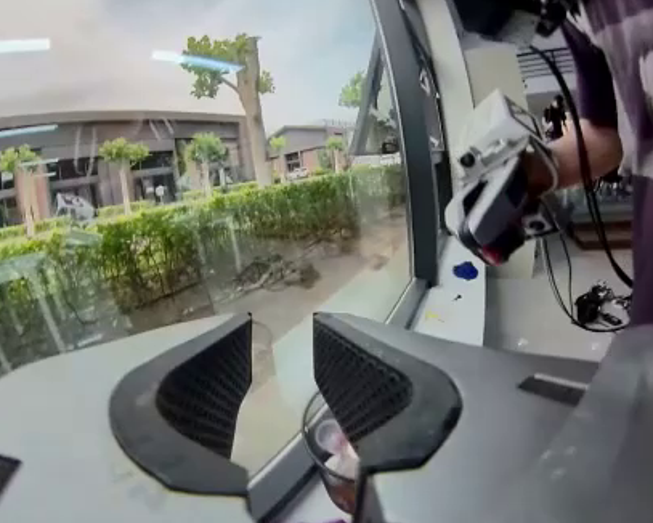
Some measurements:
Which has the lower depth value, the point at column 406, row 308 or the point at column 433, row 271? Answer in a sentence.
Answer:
Of the point at column 406, row 308 and the point at column 433, row 271, the lower depth value goes to the point at column 406, row 308.
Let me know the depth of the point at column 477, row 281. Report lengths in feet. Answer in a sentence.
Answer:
Looking through the camera, the point at column 477, row 281 is about 4.1 ft away.
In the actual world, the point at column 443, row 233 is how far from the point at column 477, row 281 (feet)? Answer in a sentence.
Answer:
As the crow flies, the point at column 443, row 233 to the point at column 477, row 281 is 2.3 ft.
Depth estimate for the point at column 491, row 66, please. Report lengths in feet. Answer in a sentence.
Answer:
Looking through the camera, the point at column 491, row 66 is about 4.1 ft away.
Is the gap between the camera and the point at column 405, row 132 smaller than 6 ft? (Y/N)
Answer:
Y
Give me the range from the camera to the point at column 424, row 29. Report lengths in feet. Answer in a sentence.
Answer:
The z-distance from the camera to the point at column 424, row 29 is 4.3 ft.
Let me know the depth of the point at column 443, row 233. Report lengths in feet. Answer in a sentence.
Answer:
The point at column 443, row 233 sits 6.1 ft from the camera.
